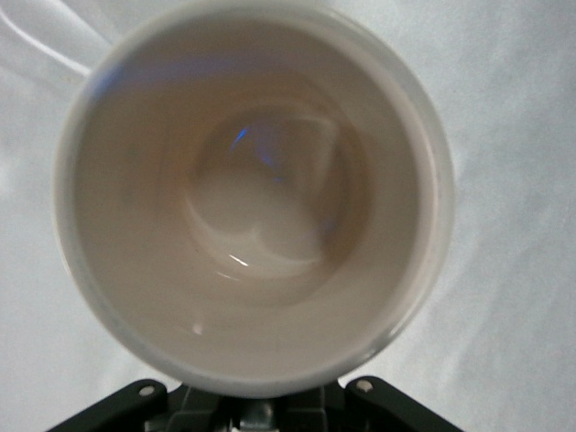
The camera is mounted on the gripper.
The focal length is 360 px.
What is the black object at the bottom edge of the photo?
It looks like the robot's own gripper.
Which is the more distant of pixel (65, 225) and pixel (129, 380)? Reply in plain English.
Pixel (129, 380) is further.
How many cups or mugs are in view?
There is one.
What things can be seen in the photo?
A pale cup, a black gripper, and a silvery-white surface.
What distance separates the mug at pixel (252, 193) from the camera? Reply in plain English.
I'd estimate 16.5 centimetres.
Pick the nearer of pixel (390, 22) and pixel (154, 298). Reply in plain English.
Pretty sure it's pixel (154, 298).
